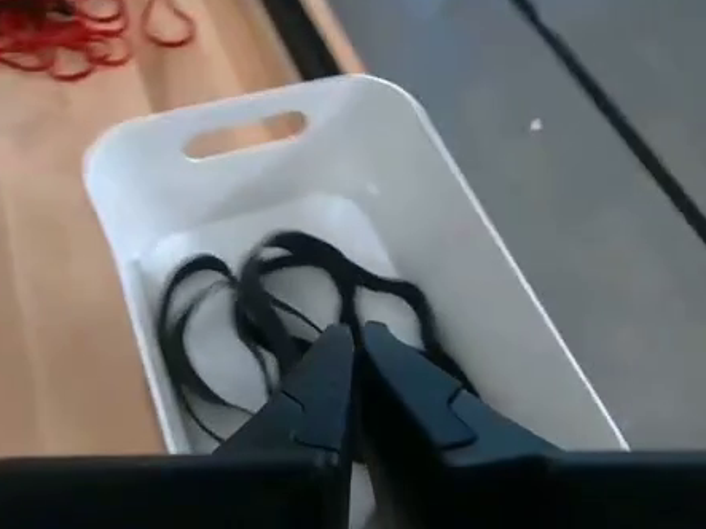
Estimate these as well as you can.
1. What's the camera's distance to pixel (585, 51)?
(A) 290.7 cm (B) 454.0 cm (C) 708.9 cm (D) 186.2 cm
D
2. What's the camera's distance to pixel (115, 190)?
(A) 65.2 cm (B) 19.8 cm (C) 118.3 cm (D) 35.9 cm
B
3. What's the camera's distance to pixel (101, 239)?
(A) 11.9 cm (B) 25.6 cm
B
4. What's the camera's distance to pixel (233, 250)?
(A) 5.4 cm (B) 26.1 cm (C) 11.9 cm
B
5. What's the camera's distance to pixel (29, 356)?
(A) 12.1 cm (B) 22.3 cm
B
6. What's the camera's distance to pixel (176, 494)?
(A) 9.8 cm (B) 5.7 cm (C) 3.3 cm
C
